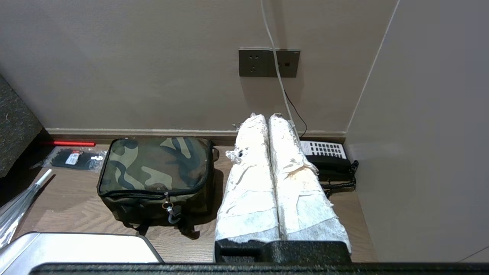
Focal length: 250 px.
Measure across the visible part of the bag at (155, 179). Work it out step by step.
Physical span ~ 25.5 cm
Opposite edges: (154, 138), (156, 221)
Apparent span = sqrt((156 - 154)**2 + (221 - 138)**2) = 83 px
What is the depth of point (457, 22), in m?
0.442
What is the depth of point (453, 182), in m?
0.445
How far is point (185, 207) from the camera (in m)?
0.717
